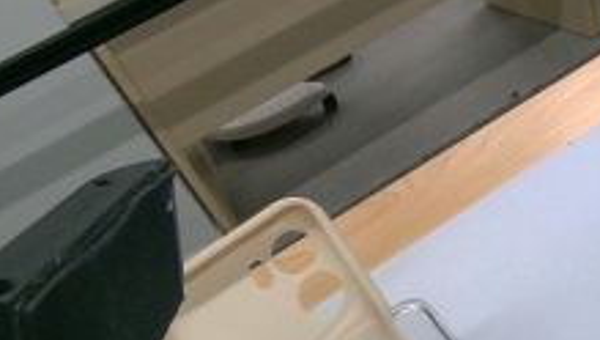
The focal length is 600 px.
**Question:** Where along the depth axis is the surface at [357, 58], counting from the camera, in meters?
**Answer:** About 2.188 meters.

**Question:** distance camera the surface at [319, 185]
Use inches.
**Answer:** The camera is 65.7 inches from the surface at [319, 185].

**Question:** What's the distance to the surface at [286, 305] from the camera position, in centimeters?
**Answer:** The surface at [286, 305] sits about 24.3 centimeters away.

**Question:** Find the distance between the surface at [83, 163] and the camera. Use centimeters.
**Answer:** 135.2 centimeters, roughly.

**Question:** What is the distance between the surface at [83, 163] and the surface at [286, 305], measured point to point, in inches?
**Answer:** Somewhere around 47.2 inches.

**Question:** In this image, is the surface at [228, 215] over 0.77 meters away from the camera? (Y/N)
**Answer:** Y.

